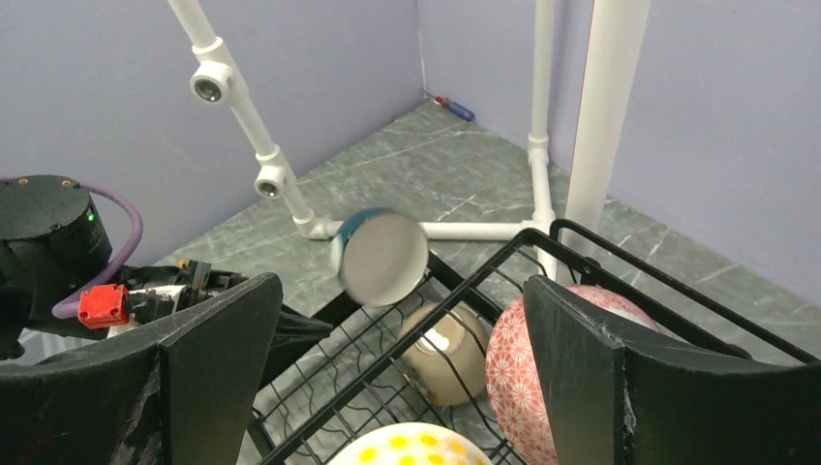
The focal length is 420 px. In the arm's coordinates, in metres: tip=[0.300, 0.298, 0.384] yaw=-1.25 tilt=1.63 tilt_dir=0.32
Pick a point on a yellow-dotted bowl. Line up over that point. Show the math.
Yellow-dotted bowl: at (406, 443)
Spot straight below the gripper: below the picture
Gap right in the picture: about -0.017 m
Gap up in the picture: about -0.022 m (as if seen from straight overhead; perspective puts the point's pixel above the landing spot)
Picture right, in the arm's axes = (cos(yaw), sin(yaw)) = (cos(-1.25), sin(-1.25)) = (0.315, -0.949)
Picture up, in the arm's axes = (-sin(yaw), cos(yaw)) = (0.949, 0.315)
Move = gap right * picture right + gap up * picture up = -0.017 * (0.315, -0.949) + (-0.022) * (0.949, 0.315) = (-0.026, 0.009) m
Goal = tip + move = (0.300, 0.298) + (-0.026, 0.009) = (0.274, 0.307) m
Distance to move = sqrt((-0.026)^2 + 0.009^2) = 0.028 m
Lined up before moving (within 0.02 m)? 0.028 >= 0.02, so no
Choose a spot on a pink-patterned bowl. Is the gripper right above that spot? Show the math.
Pink-patterned bowl: at (514, 389)
Spot straight below the gripper: below the picture
Gap right in the picture: about 0.041 m
Gap up in the picture: about 0.004 m
Picture right, in the arm's axes = (cos(yaw), sin(yaw)) = (cos(-1.25), sin(-1.25)) = (0.315, -0.949)
Picture up, in the arm's axes = (-sin(yaw), cos(yaw)) = (0.949, 0.315)
Move = gap right * picture right + gap up * picture up = 0.041 * (0.315, -0.949) + 0.004 * (0.949, 0.315) = (0.017, -0.038) m
Goal = tip + move = (0.300, 0.298) + (0.017, -0.038) = (0.317, 0.260) m
Distance to move = sqrt(0.017^2 + (-0.038)^2) = 0.042 m
Lined up (within 0.02 m)? 0.042 >= 0.02, so no
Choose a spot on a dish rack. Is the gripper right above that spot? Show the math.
Dish rack: at (309, 391)
Spot straight below the gripper: below the picture
Gap right in the picture: about -0.188 m
Gap up in the picture: about 0.120 m
Picture right, in the arm's axes = (cos(yaw), sin(yaw)) = (cos(-1.25), sin(-1.25)) = (0.315, -0.949)
Picture up, in the arm's axes = (-sin(yaw), cos(yaw)) = (0.949, 0.315)
Move = gap right * picture right + gap up * picture up = -0.188 * (0.315, -0.949) + 0.120 * (0.949, 0.315) = (0.055, 0.216) m
Goal = tip + move = (0.300, 0.298) + (0.055, 0.216) = (0.355, 0.514) m
Distance to move = sqrt(0.055^2 + 0.216^2) = 0.223 m
Lined up (within 0.02 m)? 0.223 >= 0.02, so no
